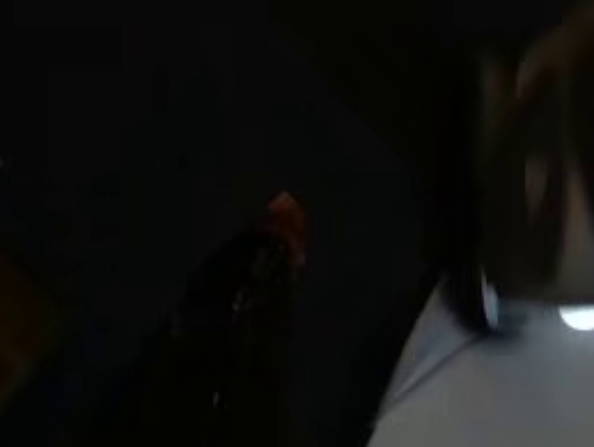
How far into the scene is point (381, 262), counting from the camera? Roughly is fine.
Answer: Depth: 613 millimetres.
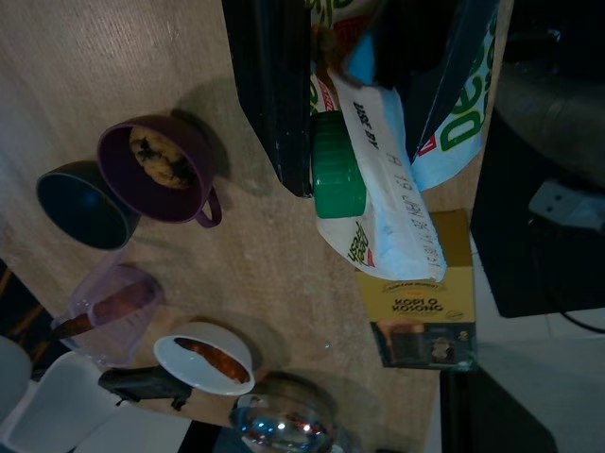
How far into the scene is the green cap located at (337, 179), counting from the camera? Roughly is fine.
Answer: Depth: 80 millimetres.
